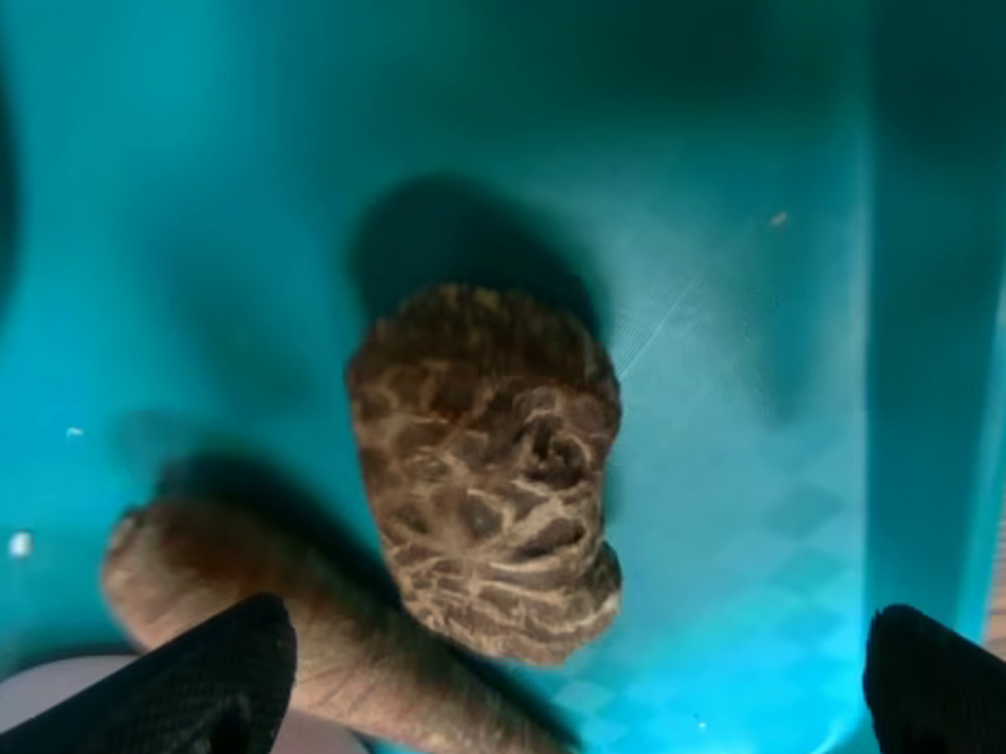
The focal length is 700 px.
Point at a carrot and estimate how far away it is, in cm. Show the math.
Position in the image: (199, 554)
Endpoints: (318, 715), (368, 595)
Span in pixels = √((368 − 318)² + (715 − 595)²) = 130 px
True span ≈ 2.2 cm
Depth = focal length × true span ÷ span in pixels = 700 × 2.2 ÷ 130 = 11.8 cm
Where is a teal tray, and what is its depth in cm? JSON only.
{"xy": [774, 161], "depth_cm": 8.6}
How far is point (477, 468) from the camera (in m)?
0.082
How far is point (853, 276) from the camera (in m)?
0.096
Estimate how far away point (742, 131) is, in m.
0.084
